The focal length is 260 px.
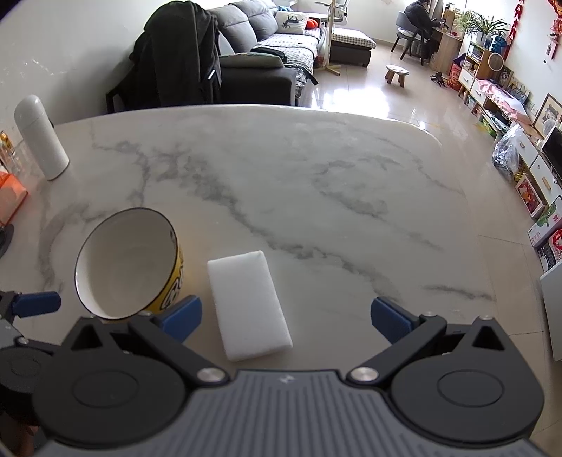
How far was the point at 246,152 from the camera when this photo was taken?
389 millimetres

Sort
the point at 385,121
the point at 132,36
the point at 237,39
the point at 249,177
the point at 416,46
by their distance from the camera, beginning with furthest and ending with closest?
the point at 416,46 > the point at 237,39 > the point at 132,36 > the point at 385,121 > the point at 249,177

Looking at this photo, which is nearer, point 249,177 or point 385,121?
point 249,177

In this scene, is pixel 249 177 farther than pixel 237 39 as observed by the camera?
No

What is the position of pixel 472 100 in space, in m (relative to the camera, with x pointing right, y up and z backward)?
(2.142, 1.578, -2.199)

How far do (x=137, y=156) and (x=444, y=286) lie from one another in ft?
1.659

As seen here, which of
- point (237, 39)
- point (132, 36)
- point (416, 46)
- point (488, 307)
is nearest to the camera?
point (488, 307)

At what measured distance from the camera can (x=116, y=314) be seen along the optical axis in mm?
205

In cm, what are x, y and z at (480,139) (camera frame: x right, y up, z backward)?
(185.2, 92.8, -191.0)

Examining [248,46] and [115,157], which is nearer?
[115,157]

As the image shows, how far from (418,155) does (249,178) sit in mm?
292

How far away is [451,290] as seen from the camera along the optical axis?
26.3cm

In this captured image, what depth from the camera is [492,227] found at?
129.0 centimetres

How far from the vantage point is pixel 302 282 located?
270mm

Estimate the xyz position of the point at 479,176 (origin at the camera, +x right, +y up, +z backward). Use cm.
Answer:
(143.6, 44.0, -156.6)

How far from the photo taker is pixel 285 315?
0.817ft

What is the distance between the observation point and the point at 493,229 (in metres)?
1.283

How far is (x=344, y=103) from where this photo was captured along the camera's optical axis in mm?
1979

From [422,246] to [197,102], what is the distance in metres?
0.911

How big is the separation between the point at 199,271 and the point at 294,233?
117mm

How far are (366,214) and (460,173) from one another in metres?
1.726

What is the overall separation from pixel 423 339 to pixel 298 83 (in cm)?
152.6

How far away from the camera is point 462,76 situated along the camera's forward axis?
7.536 feet
